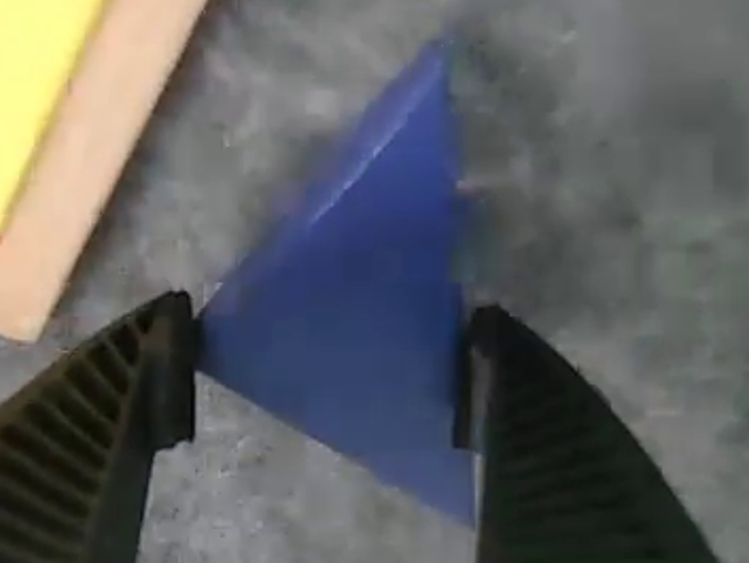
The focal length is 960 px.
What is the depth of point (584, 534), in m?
0.087
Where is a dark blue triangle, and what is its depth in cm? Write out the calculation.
Position in the image: (336, 323)
Edges: (218, 293), (453, 282)
Size in the image = √((453 − 218)² + (293 − 282)²) = 235 px
True size ≈ 3.0 cm
Depth = focal length × true size ÷ size in the image = 960 × 3.0 ÷ 235 = 12.3 cm
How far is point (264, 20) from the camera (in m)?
0.125
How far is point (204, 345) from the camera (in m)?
0.123
